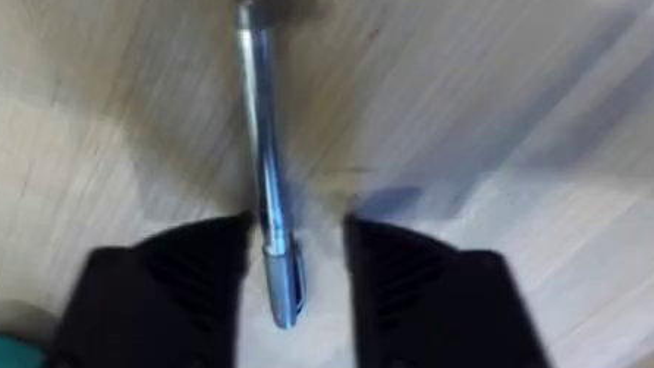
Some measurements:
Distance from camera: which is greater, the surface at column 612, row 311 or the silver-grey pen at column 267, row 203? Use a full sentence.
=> As for the surface at column 612, row 311 and the silver-grey pen at column 267, row 203, the farther away is the surface at column 612, row 311.
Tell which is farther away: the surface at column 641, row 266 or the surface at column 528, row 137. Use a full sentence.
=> Between the surface at column 528, row 137 and the surface at column 641, row 266, the one that lies farther from the camera is the surface at column 641, row 266.
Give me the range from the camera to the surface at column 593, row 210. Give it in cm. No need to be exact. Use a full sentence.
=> By my estimate, the surface at column 593, row 210 is 21 centimetres from the camera.
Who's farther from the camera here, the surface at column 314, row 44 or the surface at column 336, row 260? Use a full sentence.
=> Measured from the camera, the farther of the surface at column 314, row 44 and the surface at column 336, row 260 is the surface at column 336, row 260.
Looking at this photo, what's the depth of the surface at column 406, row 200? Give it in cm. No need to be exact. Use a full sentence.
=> Seen from the camera, the surface at column 406, row 200 lies at a depth of 20 centimetres.
